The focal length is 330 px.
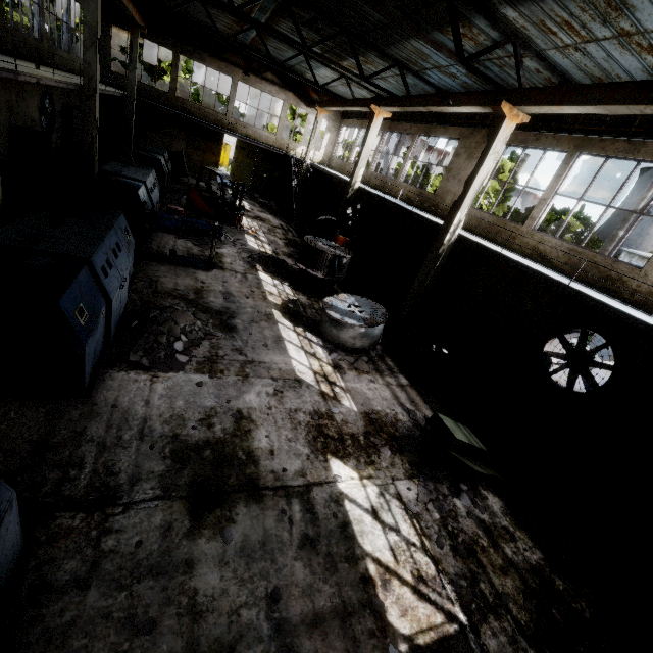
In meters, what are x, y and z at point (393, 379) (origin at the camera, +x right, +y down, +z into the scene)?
(1.94, 1.52, 9.46)

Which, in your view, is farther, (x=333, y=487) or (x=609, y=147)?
(x=609, y=147)

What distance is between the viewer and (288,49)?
66.5 feet

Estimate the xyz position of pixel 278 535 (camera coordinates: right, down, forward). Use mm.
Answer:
(-691, 2976, 4656)

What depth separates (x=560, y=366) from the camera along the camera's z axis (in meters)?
10.4

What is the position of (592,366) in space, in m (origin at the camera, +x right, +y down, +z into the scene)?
(7.78, 1.18, 9.56)

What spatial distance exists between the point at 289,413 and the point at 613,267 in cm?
1007

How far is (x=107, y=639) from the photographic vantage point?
128 inches

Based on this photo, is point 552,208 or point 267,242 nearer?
point 267,242

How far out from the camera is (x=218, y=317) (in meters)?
9.16

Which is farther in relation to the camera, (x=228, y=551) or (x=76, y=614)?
(x=228, y=551)

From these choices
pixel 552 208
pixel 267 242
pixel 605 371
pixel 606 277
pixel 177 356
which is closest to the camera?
pixel 177 356

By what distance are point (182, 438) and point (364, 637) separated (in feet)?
12.4

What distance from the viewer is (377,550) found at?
4945 mm

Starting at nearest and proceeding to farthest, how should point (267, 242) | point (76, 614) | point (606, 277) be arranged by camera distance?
point (76, 614) → point (606, 277) → point (267, 242)

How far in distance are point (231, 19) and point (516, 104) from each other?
18.4 meters

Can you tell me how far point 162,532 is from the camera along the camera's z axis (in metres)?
4.21

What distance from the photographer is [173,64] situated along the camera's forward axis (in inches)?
918

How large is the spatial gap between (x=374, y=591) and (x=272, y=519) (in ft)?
5.50

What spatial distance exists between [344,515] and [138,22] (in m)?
27.5

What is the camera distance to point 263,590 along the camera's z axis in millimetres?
4035

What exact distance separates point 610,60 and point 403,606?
13739mm

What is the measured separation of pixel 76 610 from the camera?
3.35m
